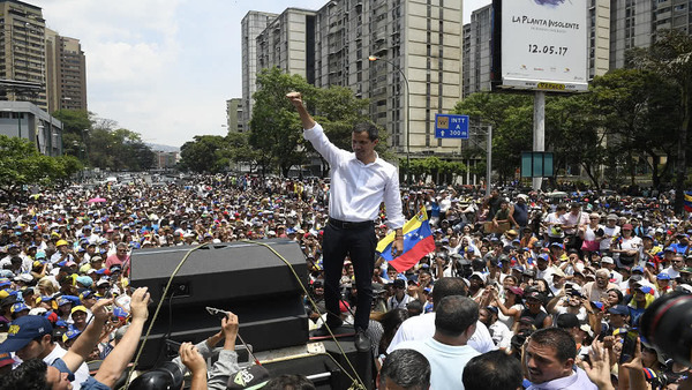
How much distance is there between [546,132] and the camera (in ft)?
138

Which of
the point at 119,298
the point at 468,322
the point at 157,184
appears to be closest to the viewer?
the point at 468,322

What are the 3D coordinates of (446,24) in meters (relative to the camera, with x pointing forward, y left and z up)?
(67.94, -13.94, 23.50)

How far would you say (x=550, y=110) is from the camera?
1614 inches

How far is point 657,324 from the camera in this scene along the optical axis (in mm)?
1889

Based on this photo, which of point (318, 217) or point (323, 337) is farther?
point (318, 217)

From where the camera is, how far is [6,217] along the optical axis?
2027 centimetres

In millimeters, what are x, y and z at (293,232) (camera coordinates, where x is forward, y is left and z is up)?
(14188, 1514, -1081)

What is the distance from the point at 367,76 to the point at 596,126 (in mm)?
40874

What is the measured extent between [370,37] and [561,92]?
4592cm

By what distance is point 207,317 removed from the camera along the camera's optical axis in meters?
3.17

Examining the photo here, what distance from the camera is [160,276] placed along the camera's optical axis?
9.68 ft

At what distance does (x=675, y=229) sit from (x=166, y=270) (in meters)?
14.4

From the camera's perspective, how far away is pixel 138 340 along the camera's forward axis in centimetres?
283

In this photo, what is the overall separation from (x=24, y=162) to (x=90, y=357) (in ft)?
98.7

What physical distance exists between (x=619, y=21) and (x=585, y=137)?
48.5 metres

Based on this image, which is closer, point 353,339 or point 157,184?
point 353,339

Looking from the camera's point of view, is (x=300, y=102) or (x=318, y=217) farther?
(x=318, y=217)

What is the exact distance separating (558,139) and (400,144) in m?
28.3

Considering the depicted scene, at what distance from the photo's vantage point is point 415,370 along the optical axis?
251 cm

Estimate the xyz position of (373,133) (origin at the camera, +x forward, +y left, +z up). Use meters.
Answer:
(3.96, -0.22, 0.50)

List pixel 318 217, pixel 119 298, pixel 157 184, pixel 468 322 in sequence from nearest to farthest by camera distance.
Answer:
pixel 468 322, pixel 119 298, pixel 318 217, pixel 157 184

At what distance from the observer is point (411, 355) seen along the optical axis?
2.59 m
